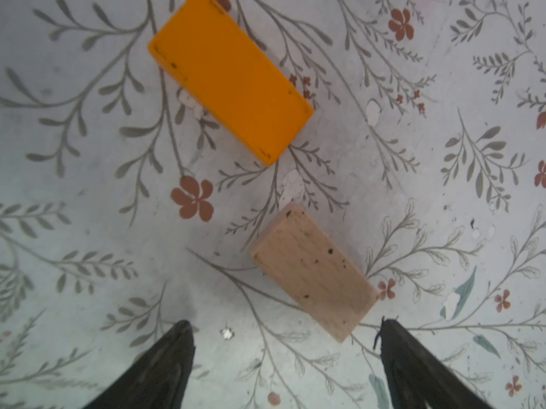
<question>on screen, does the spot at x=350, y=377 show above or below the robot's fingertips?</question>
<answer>below</answer>
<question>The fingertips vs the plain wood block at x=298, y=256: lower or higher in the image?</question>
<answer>lower</answer>
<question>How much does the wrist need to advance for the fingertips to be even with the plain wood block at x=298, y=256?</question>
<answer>1.7cm</answer>
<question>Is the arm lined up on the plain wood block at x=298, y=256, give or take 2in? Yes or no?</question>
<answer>yes</answer>
